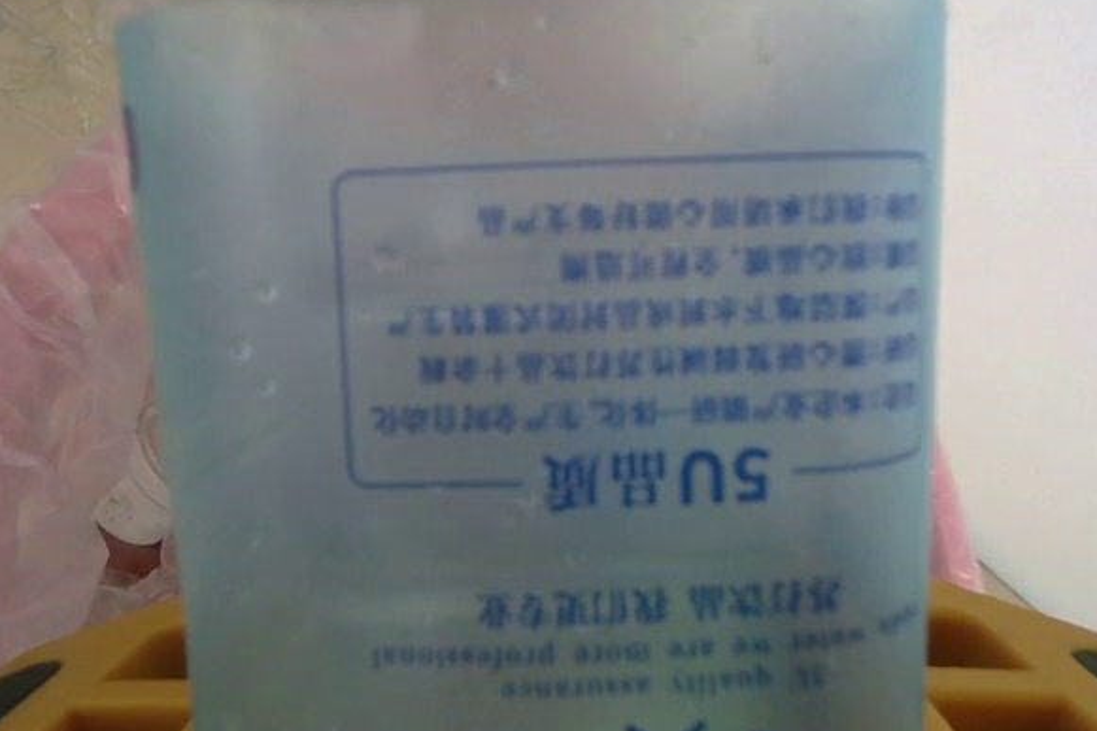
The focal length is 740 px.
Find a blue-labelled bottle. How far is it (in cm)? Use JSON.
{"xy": [540, 155], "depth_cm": 4.7}
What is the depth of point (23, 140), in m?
0.355
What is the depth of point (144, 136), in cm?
4.9
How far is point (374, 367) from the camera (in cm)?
4.8
